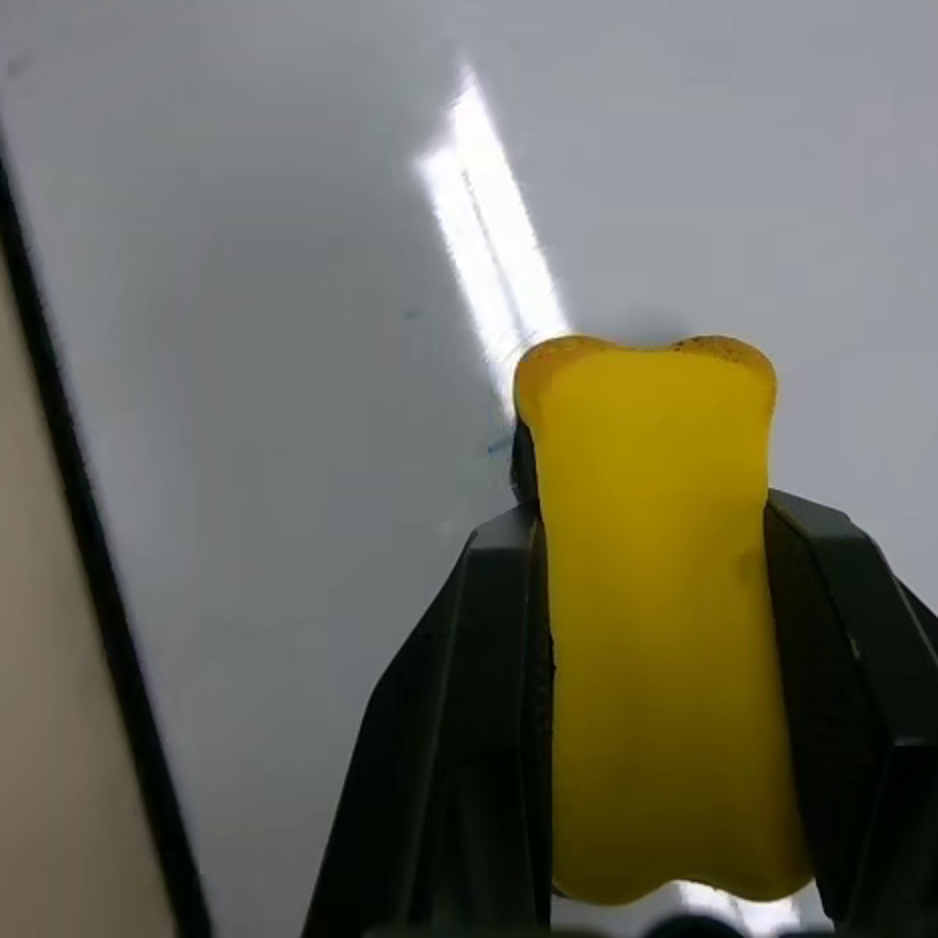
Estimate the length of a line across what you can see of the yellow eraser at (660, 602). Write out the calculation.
Actual size ≈ 5.9 cm
Edges: (642, 347), (681, 878)
Size in pixels = √((681 - 642)² + (878 - 347)²) = 532 px
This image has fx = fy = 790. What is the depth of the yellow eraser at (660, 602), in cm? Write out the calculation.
Depth = focal length · actual size / size in pixels = 790 · 5.9 / 532 = 8.8 cm
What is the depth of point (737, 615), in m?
0.086
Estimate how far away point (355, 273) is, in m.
0.113
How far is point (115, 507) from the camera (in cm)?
10.3
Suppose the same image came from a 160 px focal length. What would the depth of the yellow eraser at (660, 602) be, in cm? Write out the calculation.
Depth = focal length · actual size / size in pixels = 160 · 5.9 / 532 = 1.8 cm
